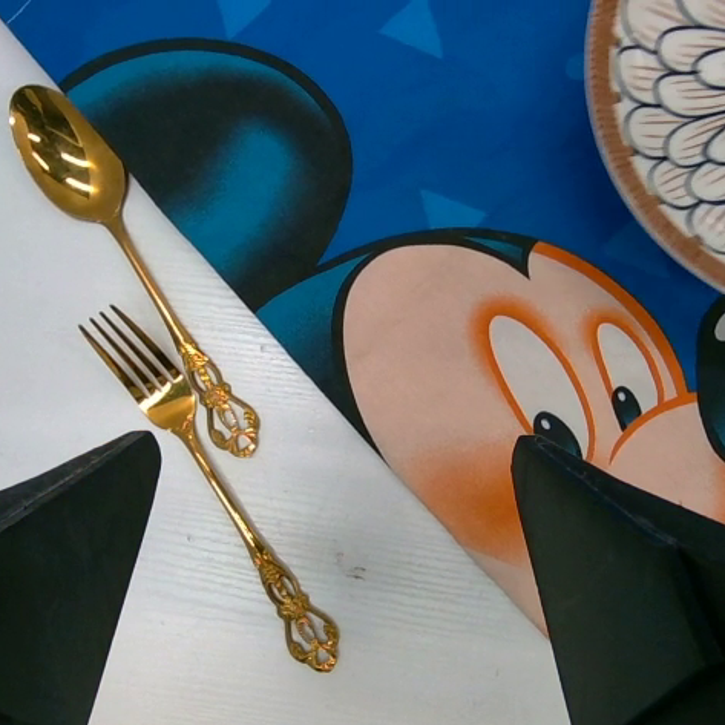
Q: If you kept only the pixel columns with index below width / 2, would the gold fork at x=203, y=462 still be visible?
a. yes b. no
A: a
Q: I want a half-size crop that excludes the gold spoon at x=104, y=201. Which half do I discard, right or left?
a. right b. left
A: b
